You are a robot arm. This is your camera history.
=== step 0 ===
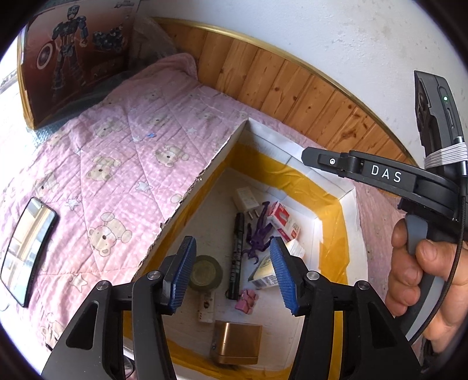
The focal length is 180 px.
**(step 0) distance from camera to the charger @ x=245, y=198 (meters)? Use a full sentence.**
The charger @ x=245, y=198 sits 0.297 m from the camera.

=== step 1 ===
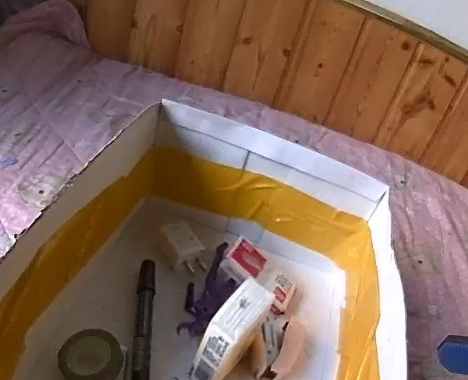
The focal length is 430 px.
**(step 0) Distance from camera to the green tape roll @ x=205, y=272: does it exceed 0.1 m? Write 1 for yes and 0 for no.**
1

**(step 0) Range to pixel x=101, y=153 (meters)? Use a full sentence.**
Looking through the camera, pixel x=101, y=153 is about 0.267 m away.

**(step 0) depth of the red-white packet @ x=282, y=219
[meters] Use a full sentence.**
The range from the camera to the red-white packet @ x=282, y=219 is 0.283 m.

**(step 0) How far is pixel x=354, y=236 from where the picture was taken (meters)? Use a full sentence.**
Pixel x=354, y=236 appears at a camera distance of 0.215 m.

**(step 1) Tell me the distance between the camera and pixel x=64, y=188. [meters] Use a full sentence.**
The depth of pixel x=64, y=188 is 0.251 m.

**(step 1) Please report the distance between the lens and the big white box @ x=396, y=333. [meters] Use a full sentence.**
Along the camera's viewing axis, the big white box @ x=396, y=333 is 0.243 m out.

